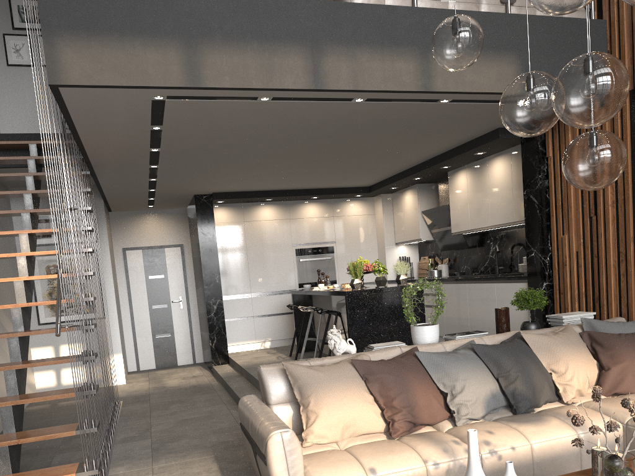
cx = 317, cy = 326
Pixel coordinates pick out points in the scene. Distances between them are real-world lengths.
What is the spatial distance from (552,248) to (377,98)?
2.46 metres

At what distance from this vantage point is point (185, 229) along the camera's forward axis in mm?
9207

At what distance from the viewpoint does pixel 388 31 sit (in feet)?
12.9

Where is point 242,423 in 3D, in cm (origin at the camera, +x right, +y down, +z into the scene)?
(-47, 60, 335)

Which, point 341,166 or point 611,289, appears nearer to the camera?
point 611,289

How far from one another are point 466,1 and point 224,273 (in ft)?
17.1

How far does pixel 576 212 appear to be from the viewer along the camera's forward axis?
200 inches

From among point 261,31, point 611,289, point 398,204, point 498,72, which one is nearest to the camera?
point 261,31

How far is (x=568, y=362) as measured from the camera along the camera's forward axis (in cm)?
363

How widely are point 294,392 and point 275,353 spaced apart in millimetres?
4650

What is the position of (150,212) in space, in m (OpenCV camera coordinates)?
(-2.77, -1.89, 9.02)

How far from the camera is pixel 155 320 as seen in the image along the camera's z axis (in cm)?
914

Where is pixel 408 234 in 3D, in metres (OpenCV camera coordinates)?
(1.42, -1.42, 8.40)

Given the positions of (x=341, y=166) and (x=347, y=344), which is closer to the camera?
(x=347, y=344)

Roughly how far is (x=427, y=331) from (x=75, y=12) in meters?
3.10

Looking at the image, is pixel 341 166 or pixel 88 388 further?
pixel 341 166

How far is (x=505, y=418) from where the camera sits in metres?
3.31

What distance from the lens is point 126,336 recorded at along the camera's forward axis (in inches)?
356

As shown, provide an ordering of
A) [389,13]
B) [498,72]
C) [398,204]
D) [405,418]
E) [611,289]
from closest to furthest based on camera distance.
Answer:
[405,418]
[389,13]
[498,72]
[611,289]
[398,204]

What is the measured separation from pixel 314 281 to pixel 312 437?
589 cm

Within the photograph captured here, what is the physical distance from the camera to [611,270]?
15.6 ft

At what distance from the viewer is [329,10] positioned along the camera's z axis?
3797 mm

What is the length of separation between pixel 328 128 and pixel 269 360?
3466 mm
